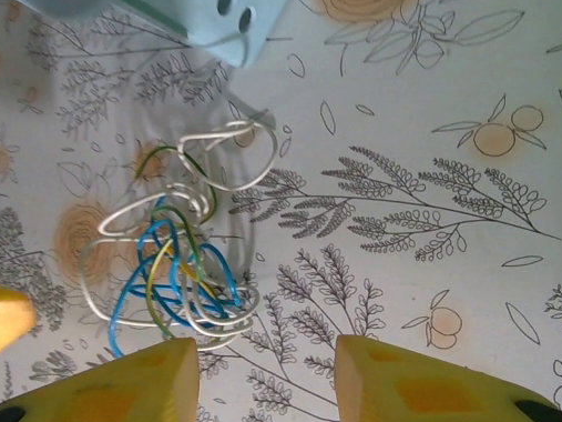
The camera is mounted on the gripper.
Operator: Is the camera closer to the point at column 30, row 198 than to the point at column 331, row 92? Answer yes or no.
Robot: No.
Operator: Out of the point at column 119, row 50 and the point at column 305, row 325, which one is the farther away?
Robot: point at column 119, row 50
Operator: What is the depth value of the blue basket near column 225, row 4? Give it in mm.
Robot: 136
Operator: For this image, determine the depth of the point at column 544, row 251. Give it in mm.
Robot: 133
